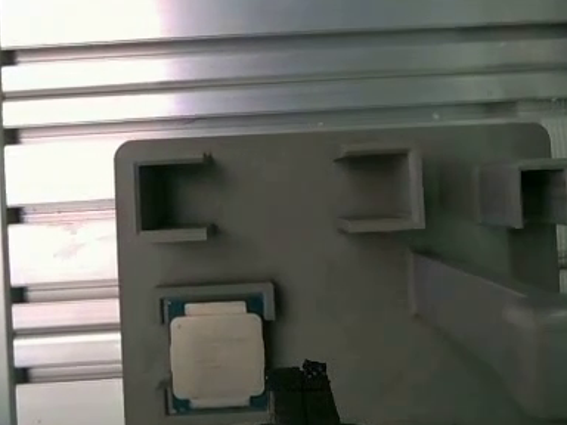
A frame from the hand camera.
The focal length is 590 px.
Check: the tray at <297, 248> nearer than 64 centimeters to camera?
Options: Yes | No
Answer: Yes
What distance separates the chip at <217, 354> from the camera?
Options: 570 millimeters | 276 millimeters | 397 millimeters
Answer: 276 millimeters
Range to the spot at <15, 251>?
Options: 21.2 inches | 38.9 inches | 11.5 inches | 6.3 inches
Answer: 11.5 inches
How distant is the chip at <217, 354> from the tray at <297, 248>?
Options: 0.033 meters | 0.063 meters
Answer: 0.063 meters
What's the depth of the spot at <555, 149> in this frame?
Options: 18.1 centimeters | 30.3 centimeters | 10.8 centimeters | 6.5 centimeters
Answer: 30.3 centimeters
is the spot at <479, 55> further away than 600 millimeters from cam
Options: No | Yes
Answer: No
